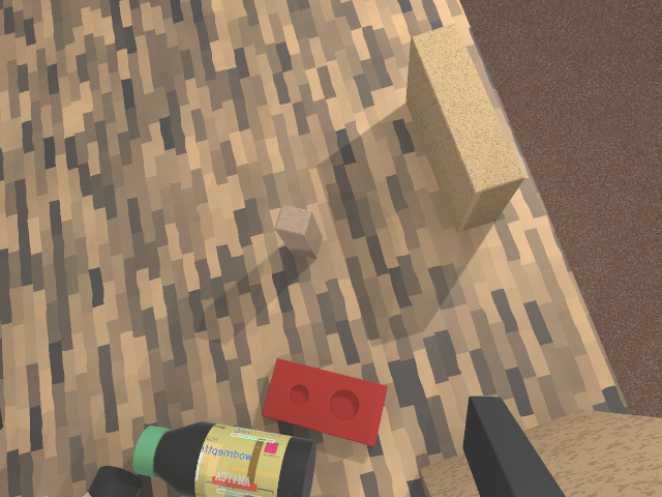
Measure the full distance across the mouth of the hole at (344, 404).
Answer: 0.8 in
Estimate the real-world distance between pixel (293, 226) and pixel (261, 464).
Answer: 5.8 in
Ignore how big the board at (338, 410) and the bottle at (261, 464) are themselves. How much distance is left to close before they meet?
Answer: 0.3 in
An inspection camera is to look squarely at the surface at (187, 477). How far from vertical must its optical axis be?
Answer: 20 degrees
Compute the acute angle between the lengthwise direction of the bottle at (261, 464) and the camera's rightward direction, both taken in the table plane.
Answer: 8 degrees
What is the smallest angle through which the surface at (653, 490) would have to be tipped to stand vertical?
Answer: 0 degrees
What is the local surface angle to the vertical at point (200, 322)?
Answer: 90 degrees
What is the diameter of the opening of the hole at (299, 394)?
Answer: 0.5 in
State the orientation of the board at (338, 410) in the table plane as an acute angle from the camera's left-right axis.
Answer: 14 degrees
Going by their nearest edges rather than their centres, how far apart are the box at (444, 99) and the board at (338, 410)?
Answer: 4.8 in
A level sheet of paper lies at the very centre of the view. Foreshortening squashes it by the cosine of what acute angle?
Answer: 17 degrees
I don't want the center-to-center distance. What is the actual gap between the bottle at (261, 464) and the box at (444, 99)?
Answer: 7.0 in
